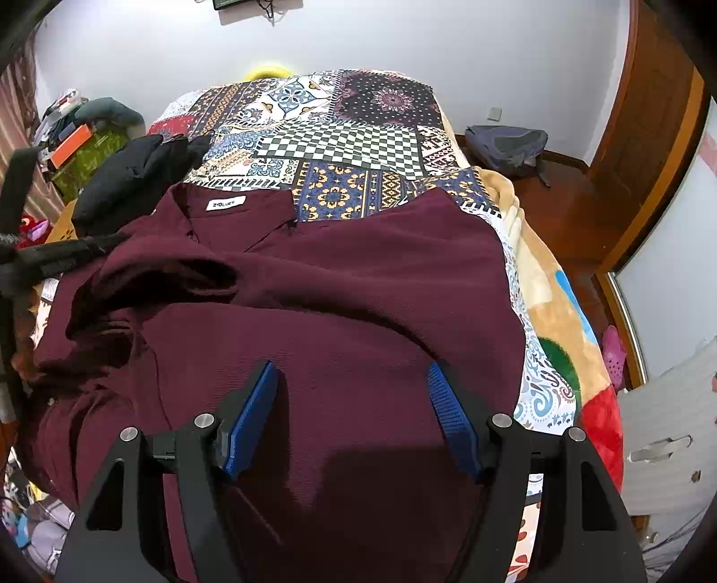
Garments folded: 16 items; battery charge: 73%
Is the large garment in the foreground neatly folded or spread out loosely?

Spread out loosely

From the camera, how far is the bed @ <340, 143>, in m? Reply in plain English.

From the viewpoint of this photo, the bed @ <340, 143> is 0.428 m away.

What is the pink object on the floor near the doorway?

It appears to be a pink clog-style shoe.

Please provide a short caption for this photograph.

Gripper handling clothing in a bedroom

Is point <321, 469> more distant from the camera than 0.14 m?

No

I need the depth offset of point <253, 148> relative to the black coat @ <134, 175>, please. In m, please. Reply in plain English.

In this image, point <253, 148> is behind the black coat @ <134, 175> by roughly 0.090 m.

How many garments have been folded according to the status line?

According to the status line, 16 items have been folded.

